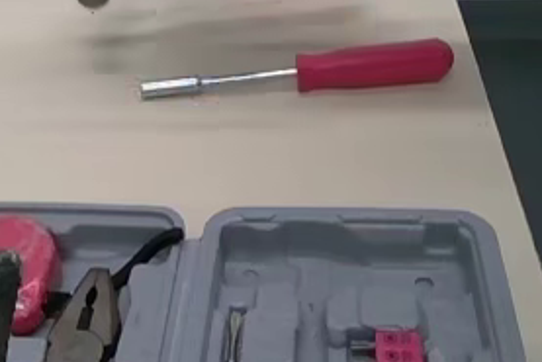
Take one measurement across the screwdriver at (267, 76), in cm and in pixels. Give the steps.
Real span ≈ 17.3 cm
Edge pixels: (139, 90), (453, 58)
Span in the image = √((453 − 139)² + (90 − 58)²) = 316 px
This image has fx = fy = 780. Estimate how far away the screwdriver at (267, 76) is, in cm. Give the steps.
Depth = focal length × real span ÷ span in the image = 780 × 17.3 ÷ 316 = 42.7 cm
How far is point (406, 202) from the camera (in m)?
0.356
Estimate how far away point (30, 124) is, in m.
0.429
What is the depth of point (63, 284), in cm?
32.6
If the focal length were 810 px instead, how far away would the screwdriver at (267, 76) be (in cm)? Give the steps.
Depth = focal length × real span ÷ span in the image = 810 × 17.3 ÷ 316 = 44.3 cm
